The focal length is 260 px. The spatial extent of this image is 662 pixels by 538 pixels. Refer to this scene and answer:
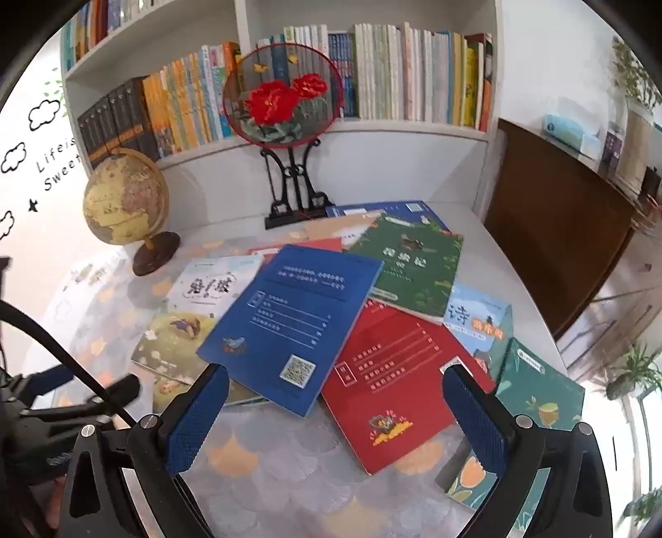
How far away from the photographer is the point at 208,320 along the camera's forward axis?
328 millimetres

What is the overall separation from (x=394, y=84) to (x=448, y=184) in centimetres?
25.6

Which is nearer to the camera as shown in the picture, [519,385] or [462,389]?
[462,389]

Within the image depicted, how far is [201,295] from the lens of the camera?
0.37 m

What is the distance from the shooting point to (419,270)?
350 millimetres

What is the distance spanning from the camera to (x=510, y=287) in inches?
13.92

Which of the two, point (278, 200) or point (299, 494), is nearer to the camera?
point (299, 494)

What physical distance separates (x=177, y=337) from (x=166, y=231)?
37.1cm

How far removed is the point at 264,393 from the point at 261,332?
0.249ft

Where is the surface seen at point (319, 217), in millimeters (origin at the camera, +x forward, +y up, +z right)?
(501, 154, -29)

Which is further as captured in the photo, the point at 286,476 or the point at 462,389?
the point at 286,476

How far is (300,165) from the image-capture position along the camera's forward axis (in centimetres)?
43.4

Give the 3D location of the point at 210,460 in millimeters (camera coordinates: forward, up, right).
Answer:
(209, -181, -134)

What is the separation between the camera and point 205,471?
19.9cm

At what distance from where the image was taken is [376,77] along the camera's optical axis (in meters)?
0.36

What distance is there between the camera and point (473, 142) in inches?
16.57

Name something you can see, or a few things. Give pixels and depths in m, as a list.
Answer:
- pale blue book (480, 314): 0.310 m
- white bookshelf (389, 128): 0.413 m
- teal book (542, 392): 0.226 m

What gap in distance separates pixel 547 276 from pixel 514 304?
0.413 ft
